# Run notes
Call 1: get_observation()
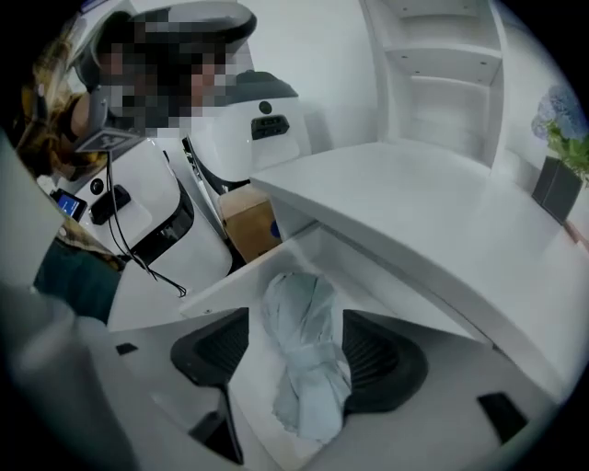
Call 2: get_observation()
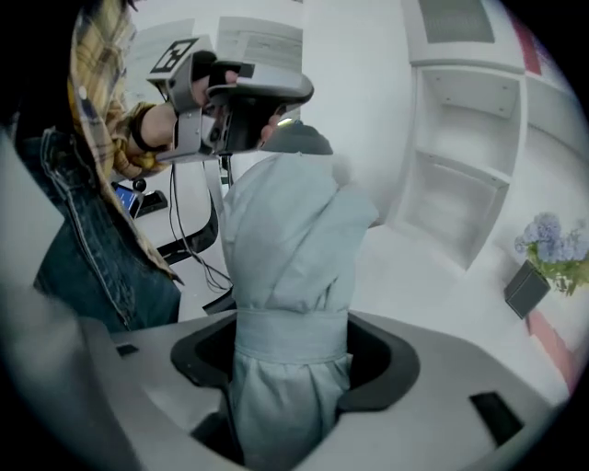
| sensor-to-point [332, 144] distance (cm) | 82.6 |
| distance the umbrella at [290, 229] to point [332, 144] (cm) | 101.8 |
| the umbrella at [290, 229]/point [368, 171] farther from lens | point [368, 171] |
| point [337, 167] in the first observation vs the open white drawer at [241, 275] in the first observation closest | point [337, 167] in the first observation |
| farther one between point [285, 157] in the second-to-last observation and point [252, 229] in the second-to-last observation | point [285, 157] in the second-to-last observation |
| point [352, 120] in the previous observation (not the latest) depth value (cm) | 49.6 |
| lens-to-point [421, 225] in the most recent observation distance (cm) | 40.2 |
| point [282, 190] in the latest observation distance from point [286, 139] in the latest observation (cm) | 57.1 |
